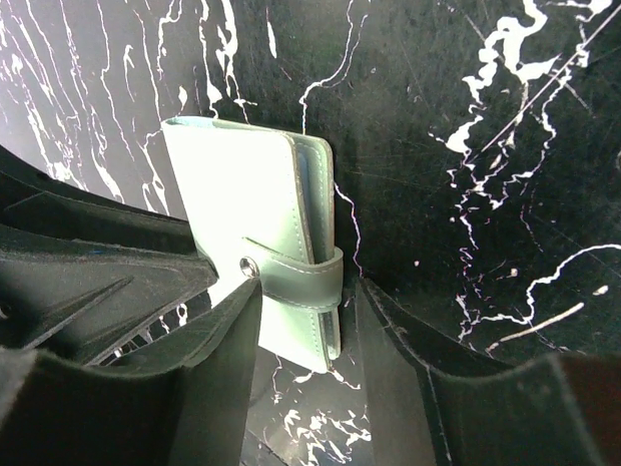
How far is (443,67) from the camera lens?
0.318 ft

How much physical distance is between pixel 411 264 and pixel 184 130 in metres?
0.094

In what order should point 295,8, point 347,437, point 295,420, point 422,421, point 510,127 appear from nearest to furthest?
1. point 422,421
2. point 510,127
3. point 295,8
4. point 347,437
5. point 295,420

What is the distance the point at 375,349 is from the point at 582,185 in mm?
64

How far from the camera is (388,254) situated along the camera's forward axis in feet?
0.446

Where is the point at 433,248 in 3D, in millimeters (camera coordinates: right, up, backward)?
(38, -5, -123)

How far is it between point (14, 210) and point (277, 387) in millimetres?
167

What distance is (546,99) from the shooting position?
0.283 ft

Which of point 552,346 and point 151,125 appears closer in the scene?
point 552,346

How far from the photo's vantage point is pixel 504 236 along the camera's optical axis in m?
0.107

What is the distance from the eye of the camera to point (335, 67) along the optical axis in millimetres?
116

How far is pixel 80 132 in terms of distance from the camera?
0.822 ft

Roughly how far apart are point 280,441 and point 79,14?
0.939ft

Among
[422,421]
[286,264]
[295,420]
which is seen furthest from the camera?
[295,420]

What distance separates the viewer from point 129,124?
207 millimetres

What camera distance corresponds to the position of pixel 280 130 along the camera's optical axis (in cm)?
14.1

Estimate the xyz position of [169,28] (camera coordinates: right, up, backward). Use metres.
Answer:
(-0.055, 0.080, -0.153)

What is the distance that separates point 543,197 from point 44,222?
19.4 centimetres

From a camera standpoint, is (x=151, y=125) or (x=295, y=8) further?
(x=151, y=125)

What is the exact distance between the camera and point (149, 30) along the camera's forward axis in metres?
0.161

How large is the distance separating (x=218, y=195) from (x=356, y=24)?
0.078m

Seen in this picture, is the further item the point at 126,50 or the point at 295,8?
the point at 126,50

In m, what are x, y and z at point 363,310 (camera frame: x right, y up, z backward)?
(0.018, -0.026, -0.134)
